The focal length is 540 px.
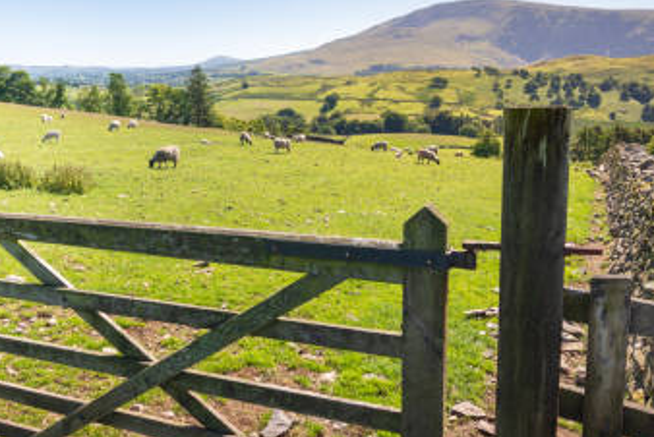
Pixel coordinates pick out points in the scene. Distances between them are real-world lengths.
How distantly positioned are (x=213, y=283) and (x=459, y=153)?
49620 mm

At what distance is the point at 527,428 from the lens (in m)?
3.50

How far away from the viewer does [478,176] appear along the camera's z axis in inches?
1418

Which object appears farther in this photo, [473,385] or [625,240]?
[625,240]

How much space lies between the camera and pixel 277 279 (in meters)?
12.1

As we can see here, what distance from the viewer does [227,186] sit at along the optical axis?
23756 millimetres

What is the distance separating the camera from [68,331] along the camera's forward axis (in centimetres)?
835

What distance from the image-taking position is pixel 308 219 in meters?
17.9

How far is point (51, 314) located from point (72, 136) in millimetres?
37795

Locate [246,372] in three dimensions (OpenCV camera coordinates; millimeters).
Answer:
(-1191, 2197, 7803)

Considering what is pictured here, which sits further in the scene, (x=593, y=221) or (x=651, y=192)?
(x=593, y=221)

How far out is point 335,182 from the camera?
88.0 feet

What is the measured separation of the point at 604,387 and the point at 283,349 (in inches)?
222

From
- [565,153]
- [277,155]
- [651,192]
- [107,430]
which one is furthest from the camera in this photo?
[277,155]

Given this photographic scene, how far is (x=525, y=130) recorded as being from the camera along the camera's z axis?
312cm

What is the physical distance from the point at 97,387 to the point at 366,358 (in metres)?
4.01

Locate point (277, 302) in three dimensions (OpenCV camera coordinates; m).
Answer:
(-0.34, 0.55, 3.60)

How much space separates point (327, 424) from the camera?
6.85m

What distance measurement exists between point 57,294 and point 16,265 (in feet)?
28.6

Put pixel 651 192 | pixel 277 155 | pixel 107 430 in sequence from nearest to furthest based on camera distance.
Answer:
pixel 107 430, pixel 651 192, pixel 277 155

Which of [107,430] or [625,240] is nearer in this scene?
[107,430]

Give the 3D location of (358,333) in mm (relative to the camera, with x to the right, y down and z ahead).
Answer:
(183, 749, 3676)

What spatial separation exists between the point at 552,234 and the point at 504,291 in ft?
1.38
